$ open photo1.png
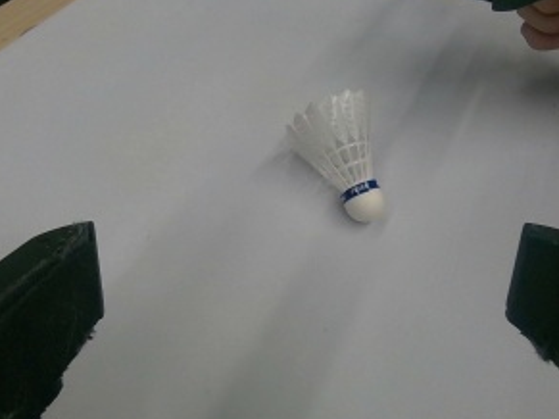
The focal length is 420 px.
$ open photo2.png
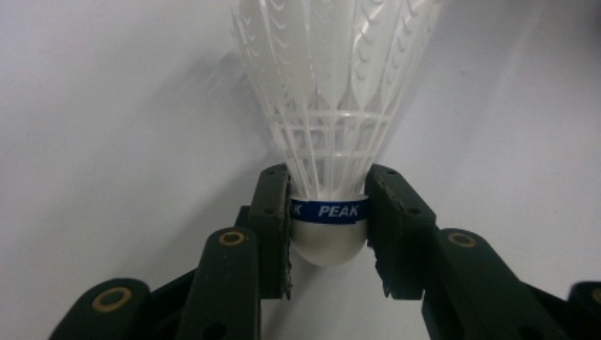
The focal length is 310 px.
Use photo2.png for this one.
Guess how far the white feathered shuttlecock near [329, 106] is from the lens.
7.5 cm
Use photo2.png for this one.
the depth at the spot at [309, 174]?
8.2 cm
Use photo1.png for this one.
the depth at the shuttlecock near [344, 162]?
26.9 cm
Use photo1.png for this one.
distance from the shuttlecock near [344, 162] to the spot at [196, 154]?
11.5 cm
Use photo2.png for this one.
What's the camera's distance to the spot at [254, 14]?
7.1 cm
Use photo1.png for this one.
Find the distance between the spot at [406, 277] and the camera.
26.1 cm
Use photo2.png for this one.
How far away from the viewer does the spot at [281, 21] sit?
7.0 cm
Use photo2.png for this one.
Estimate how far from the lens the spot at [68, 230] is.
9.8 cm
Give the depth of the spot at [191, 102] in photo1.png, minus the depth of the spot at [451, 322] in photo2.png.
28.8 cm
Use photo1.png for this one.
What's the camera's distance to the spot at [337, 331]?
24.1 cm
